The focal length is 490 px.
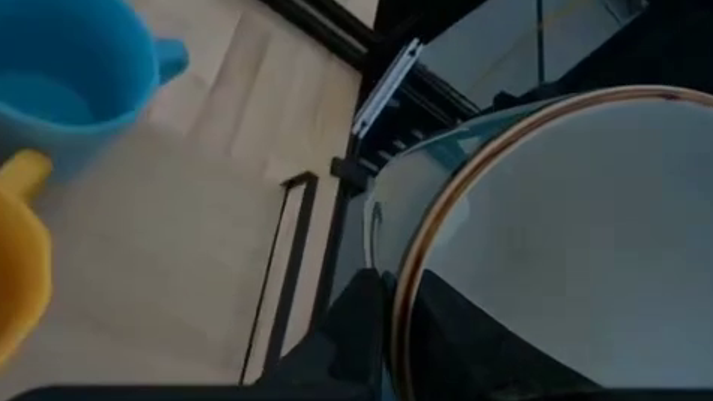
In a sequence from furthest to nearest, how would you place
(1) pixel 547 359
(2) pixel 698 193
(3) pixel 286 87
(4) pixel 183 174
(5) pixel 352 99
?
(5) pixel 352 99 > (3) pixel 286 87 > (4) pixel 183 174 > (2) pixel 698 193 > (1) pixel 547 359

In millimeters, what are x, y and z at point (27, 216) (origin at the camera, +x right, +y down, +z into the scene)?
(-140, 7, 203)

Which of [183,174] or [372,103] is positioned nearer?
[183,174]

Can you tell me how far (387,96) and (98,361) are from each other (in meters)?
0.498

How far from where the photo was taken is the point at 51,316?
0.919 feet

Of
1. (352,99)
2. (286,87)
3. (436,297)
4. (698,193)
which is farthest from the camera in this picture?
(352,99)

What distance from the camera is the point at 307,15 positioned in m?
0.687

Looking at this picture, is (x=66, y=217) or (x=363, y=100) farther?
(x=363, y=100)

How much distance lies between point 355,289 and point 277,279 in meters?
0.337

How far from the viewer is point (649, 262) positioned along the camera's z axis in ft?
0.440

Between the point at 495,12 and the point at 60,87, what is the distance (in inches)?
118.93

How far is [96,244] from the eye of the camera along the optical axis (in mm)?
307

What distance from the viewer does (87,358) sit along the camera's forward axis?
0.935 ft

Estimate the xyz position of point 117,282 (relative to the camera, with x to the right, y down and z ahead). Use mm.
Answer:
(-154, 53, 309)

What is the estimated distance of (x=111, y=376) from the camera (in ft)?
0.952

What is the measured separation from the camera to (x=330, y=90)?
0.695 m

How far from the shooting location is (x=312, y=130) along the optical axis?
2.122 ft

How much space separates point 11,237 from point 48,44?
0.135 m

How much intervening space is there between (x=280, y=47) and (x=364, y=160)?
0.193 meters

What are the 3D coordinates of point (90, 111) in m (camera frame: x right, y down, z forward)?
(-0.176, -0.059, 0.319)

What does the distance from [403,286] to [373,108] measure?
60.2cm

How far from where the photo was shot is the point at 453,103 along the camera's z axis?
873 mm

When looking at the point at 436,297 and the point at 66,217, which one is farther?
the point at 66,217
